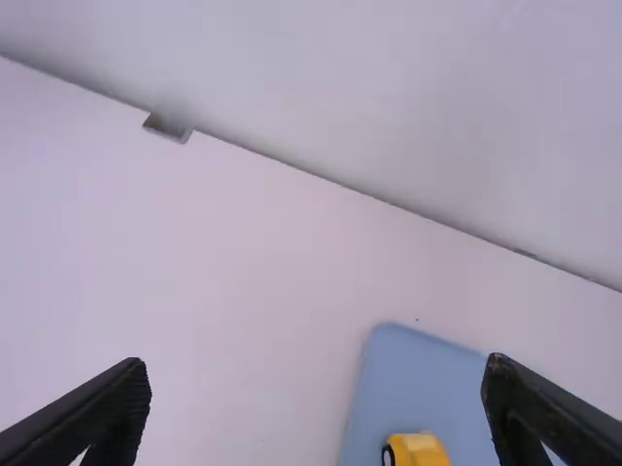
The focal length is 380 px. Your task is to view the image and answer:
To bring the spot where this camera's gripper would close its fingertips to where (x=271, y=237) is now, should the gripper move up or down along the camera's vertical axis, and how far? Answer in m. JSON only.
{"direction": "up", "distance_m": 0.035}

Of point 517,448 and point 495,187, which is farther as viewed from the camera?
point 495,187

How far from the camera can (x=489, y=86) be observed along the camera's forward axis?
402 millimetres

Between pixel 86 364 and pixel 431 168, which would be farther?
pixel 431 168

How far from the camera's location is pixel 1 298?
0.397m

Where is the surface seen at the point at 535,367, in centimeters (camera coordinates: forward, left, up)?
(50.3, -29.7, -17.3)

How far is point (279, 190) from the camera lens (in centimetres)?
53.7

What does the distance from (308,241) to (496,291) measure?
0.280 m

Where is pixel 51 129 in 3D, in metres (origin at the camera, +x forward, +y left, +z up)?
(0.499, 0.346, 0.143)

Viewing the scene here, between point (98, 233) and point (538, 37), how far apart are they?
1.671ft

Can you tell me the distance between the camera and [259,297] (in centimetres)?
46.2

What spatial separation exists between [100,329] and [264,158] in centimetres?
30.5

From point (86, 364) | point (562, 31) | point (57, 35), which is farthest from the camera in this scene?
point (57, 35)

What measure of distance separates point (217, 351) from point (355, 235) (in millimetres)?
237

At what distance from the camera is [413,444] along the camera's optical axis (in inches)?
15.22

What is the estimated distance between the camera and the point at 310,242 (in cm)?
51.1

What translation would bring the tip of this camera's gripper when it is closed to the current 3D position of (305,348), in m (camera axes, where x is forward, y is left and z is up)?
(0.352, 0.008, -0.095)

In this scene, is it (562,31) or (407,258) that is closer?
(562,31)

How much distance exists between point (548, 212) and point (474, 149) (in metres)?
0.155

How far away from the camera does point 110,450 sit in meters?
0.081

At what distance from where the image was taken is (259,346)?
436mm

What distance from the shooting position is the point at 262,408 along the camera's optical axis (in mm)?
408

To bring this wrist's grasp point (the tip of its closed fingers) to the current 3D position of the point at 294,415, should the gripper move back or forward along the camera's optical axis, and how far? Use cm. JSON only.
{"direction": "forward", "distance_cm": 31.7}

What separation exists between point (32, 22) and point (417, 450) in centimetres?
70.0

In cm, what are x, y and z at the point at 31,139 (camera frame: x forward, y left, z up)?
(48.6, 36.2, 12.7)

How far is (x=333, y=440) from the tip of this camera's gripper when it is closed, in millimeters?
365

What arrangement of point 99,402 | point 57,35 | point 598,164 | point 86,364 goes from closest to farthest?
1. point 99,402
2. point 86,364
3. point 598,164
4. point 57,35
